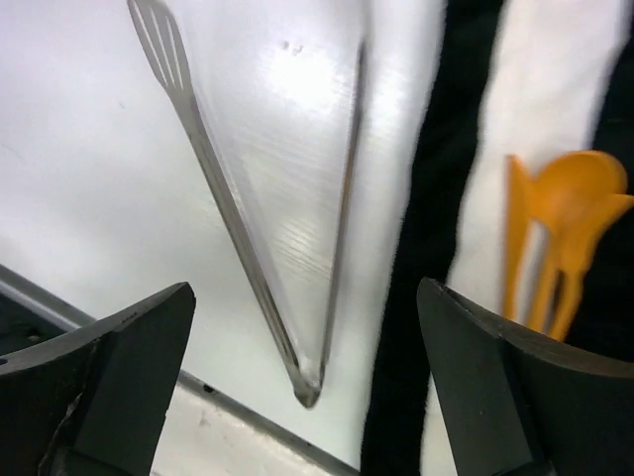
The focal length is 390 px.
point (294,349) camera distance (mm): 270
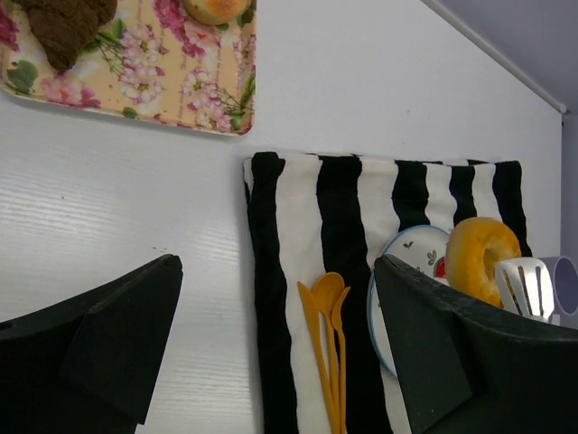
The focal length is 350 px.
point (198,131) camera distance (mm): 342
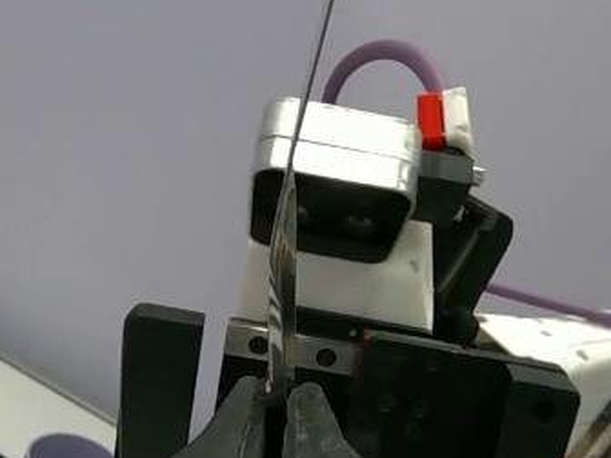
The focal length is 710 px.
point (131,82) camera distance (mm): 841
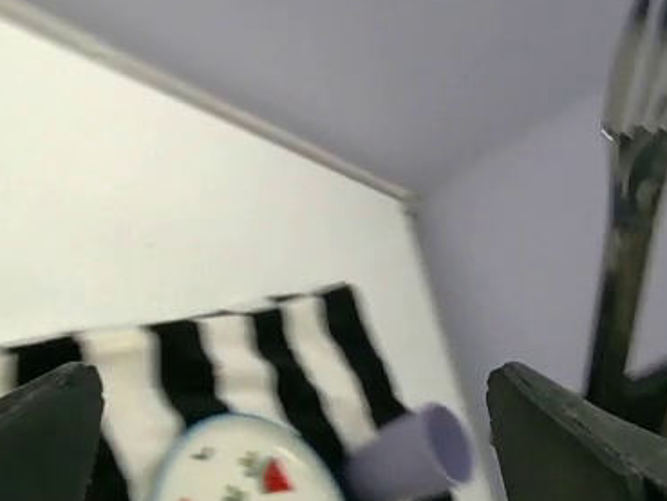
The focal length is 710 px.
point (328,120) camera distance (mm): 902
